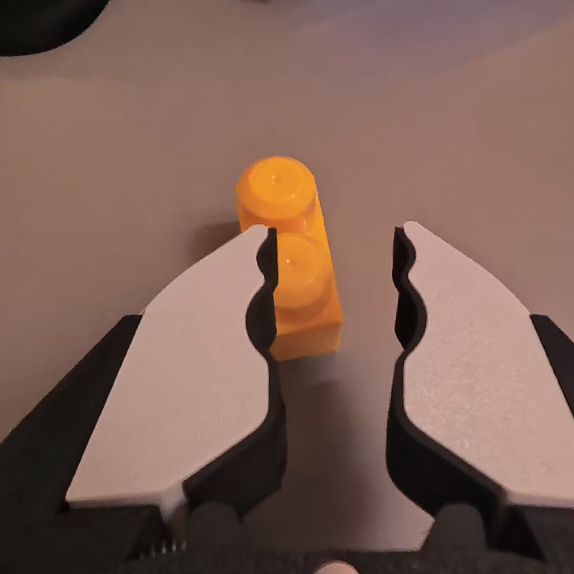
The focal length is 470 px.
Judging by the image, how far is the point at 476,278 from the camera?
0.328 ft

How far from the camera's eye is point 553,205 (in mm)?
216

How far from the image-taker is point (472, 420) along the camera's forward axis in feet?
0.234

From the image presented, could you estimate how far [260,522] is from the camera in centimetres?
17.5

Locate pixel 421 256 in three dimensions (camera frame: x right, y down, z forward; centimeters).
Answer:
(3.3, -0.8, 10.8)

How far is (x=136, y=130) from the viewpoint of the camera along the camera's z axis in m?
0.248

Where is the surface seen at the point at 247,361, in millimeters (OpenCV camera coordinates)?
(-6, 13, 85)

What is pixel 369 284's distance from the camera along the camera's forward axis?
20.7cm

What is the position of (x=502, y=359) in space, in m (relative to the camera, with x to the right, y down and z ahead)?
(0.039, 0.013, 0.081)

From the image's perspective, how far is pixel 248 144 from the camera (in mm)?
241

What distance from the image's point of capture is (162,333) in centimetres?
9.3

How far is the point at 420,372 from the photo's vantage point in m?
0.080
